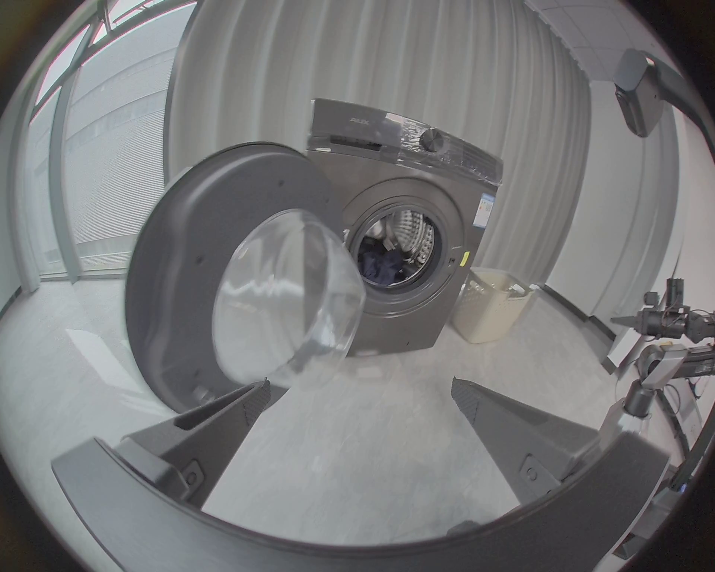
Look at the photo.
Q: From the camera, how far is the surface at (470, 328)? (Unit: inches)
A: 36.2 in
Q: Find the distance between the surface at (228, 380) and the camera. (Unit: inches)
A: 8.0 in
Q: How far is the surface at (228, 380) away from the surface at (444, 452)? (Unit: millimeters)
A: 670 mm
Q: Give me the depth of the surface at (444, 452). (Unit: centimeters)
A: 47.0 cm
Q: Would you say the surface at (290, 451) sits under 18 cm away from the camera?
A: Nope
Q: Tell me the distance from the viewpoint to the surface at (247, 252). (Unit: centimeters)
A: 18.7 cm
